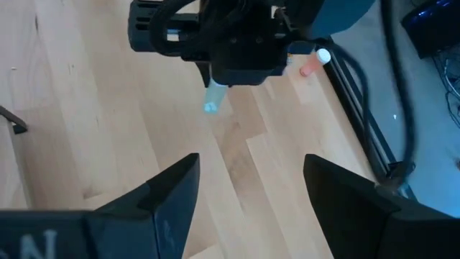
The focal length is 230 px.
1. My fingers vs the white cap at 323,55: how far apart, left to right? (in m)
Right 0.157m.
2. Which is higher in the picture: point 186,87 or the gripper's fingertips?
Point 186,87.
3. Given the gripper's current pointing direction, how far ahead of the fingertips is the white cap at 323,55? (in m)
Around 0.346m.
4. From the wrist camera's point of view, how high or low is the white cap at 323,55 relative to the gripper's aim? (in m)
Up 0.034m.
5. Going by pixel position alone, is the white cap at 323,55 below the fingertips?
No.
